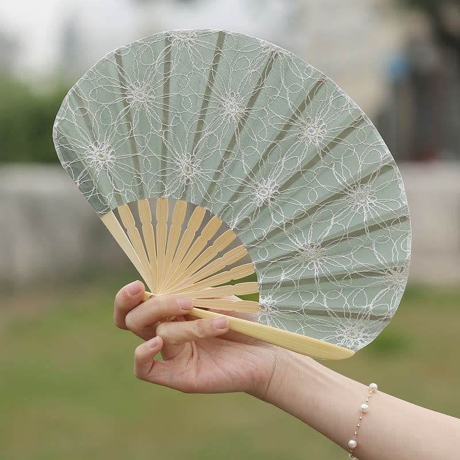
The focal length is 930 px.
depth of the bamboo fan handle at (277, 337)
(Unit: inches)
26.3

